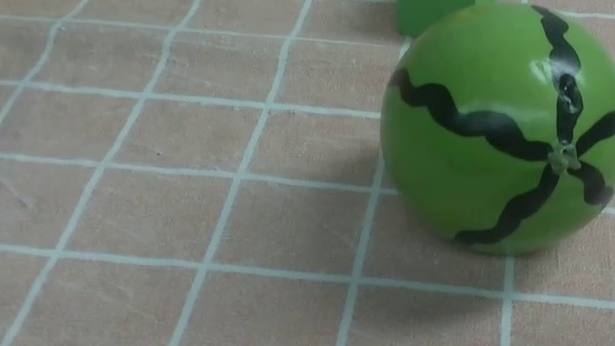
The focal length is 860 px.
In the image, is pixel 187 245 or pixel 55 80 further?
pixel 55 80

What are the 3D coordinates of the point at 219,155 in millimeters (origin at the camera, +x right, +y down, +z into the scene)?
(-32, -6, 323)

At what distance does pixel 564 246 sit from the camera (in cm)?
27.7

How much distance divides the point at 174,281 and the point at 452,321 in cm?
8.9

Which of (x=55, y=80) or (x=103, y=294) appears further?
(x=55, y=80)

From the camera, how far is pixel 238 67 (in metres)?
0.363

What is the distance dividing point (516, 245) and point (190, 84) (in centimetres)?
16.4

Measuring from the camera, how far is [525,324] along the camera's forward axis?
10.09 inches

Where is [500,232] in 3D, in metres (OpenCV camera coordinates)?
(0.055, 0.017, 0.240)

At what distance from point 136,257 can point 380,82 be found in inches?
4.76

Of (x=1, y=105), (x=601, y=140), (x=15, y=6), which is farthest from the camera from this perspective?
(x=15, y=6)

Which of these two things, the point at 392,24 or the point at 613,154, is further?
the point at 392,24

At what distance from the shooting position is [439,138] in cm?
23.4

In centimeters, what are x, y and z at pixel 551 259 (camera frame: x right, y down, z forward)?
(7.9, 2.8, 27.3)

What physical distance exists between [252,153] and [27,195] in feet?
0.259

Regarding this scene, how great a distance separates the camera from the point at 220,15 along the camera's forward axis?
392mm

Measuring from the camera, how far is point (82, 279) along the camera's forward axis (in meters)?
0.286

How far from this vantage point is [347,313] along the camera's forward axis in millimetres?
266

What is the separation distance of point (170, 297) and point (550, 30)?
142mm

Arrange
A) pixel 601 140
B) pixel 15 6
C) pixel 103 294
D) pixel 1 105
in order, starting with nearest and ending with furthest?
pixel 601 140
pixel 103 294
pixel 1 105
pixel 15 6

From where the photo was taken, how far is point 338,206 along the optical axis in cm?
30.0

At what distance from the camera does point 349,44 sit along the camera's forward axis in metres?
0.370

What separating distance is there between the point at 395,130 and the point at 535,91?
0.147 ft
